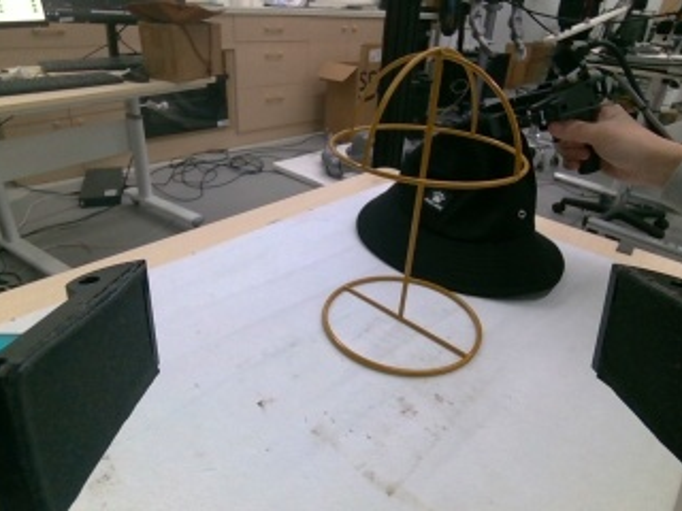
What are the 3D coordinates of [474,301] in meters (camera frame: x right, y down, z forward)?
(0.147, 0.051, 0.515)

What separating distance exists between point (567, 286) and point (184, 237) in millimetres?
493

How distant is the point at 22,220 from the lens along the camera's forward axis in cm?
202.9

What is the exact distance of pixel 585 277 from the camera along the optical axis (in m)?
0.58

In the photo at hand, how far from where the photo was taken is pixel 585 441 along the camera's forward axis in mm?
358

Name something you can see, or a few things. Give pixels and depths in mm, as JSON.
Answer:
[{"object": "stand", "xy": [414, 237], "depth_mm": 431}, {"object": "hat", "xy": [474, 237], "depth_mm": 558}]

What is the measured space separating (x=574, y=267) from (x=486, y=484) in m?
0.37

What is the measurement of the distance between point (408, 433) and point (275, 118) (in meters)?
3.16

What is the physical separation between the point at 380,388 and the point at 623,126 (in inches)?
14.78

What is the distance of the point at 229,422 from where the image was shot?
0.35 metres

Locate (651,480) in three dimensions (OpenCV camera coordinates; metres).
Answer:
(0.220, 0.160, 0.332)

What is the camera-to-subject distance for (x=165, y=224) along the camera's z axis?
6.786ft

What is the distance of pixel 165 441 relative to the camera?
332mm

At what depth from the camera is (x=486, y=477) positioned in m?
0.32

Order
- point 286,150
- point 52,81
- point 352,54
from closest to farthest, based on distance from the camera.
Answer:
point 52,81 → point 286,150 → point 352,54

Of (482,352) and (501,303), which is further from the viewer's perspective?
(501,303)

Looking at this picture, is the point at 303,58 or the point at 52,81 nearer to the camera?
the point at 52,81

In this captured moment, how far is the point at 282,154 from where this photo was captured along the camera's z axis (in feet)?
10.03
